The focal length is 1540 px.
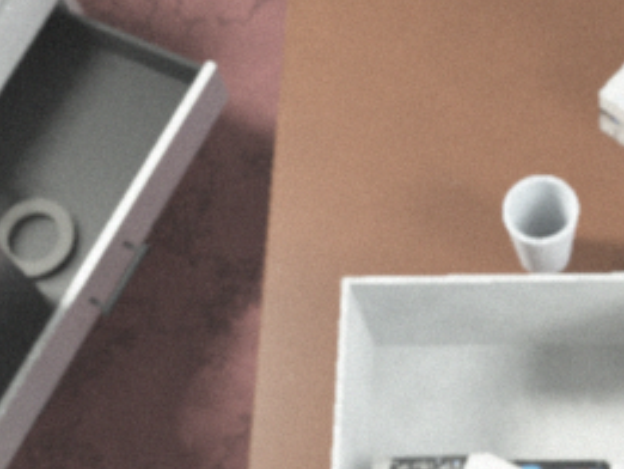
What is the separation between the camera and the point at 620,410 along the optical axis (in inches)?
57.46

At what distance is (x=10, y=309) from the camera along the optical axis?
2.054m

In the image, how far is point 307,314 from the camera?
1562 millimetres

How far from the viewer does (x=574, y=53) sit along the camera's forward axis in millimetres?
1628
